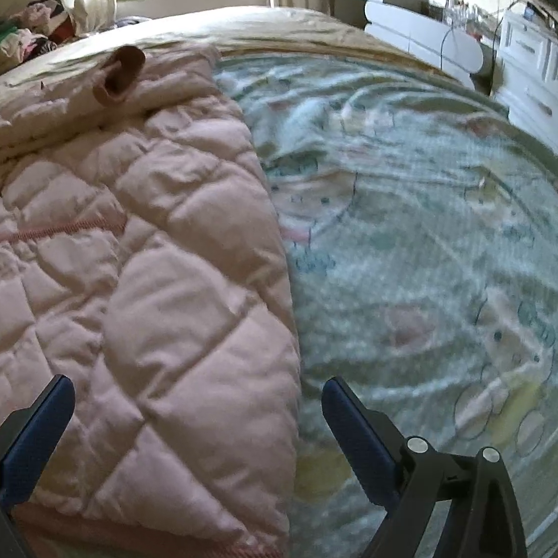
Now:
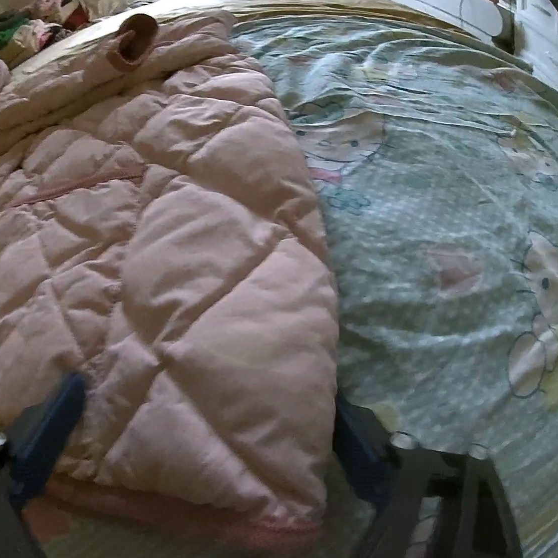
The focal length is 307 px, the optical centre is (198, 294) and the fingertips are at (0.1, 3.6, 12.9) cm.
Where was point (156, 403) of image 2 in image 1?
[142, 452]
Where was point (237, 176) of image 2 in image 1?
[215, 241]
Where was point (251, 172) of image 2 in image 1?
[228, 239]
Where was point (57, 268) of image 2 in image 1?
[41, 316]
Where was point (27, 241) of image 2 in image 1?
[10, 283]
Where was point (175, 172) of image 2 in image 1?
[155, 228]
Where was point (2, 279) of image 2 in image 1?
out of view
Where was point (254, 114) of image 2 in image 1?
[233, 172]
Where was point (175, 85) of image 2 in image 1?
[158, 127]
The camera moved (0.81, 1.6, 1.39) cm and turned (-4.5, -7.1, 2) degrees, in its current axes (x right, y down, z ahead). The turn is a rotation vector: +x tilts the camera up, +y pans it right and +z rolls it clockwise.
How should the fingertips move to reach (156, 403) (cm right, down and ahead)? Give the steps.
Match in image 1: (142, 452)
Lens distortion: too large to triangulate
Depth by eye ≈ 9.2 cm
Right of the camera ≈ -1.3 cm
Down from the camera ≈ 3.5 cm
Offset = (right, down, depth) - fingertips = (-1.3, 3.5, 9.2) - (0.1, 3.6, 12.9) = (-1.4, -0.1, -3.7) cm
Is that point where the fingertips would close? maybe
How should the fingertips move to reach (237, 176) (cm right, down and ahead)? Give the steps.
Match in image 1: (215, 241)
Lens distortion: too large to triangulate
Depth by eye ≈ 13.9 cm
Right of the camera ≈ 1.9 cm
Down from the camera ≈ -5.7 cm
Offset = (right, down, depth) - fingertips = (1.9, -5.7, 13.9) - (0.1, 3.6, 12.9) = (1.8, -9.3, 1.0) cm
Is that point where the fingertips would close? no
